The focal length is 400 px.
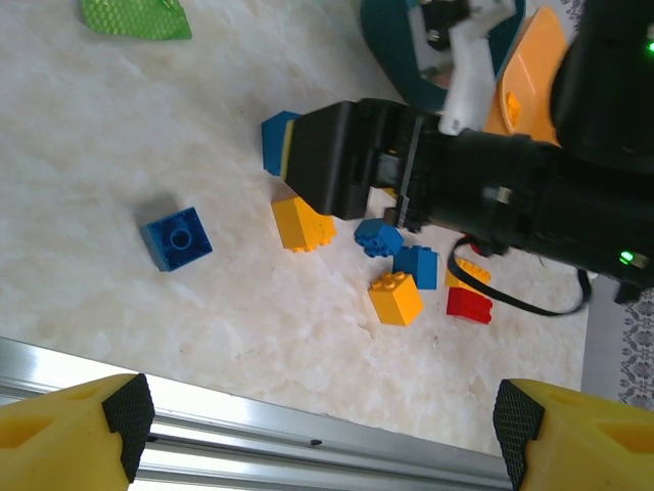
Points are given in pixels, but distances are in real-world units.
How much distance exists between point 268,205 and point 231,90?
90 mm

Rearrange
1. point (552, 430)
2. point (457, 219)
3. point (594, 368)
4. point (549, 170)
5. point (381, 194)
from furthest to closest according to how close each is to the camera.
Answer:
point (594, 368)
point (381, 194)
point (457, 219)
point (549, 170)
point (552, 430)

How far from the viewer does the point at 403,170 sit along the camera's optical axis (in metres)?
0.200

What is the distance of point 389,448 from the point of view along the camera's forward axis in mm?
404

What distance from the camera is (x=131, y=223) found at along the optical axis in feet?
0.834

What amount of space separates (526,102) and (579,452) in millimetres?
671

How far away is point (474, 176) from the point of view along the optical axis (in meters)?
0.201

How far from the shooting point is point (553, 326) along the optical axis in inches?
25.90

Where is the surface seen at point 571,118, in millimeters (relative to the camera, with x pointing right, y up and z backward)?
(99, 51, -156)

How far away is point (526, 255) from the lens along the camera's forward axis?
1.987 ft

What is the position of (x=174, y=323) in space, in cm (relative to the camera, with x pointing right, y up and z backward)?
(-9.8, -5.0, -26.8)

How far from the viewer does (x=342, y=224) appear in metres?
0.369

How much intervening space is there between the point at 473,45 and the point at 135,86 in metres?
0.206

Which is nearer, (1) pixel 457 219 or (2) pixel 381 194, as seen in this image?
(1) pixel 457 219

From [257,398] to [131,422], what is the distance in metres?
0.233

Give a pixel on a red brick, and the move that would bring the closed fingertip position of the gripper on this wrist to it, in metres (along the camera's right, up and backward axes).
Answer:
(468, 305), offset (0.170, -0.031, -0.369)

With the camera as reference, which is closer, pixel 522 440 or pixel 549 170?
pixel 522 440

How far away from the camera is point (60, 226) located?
23.0 centimetres
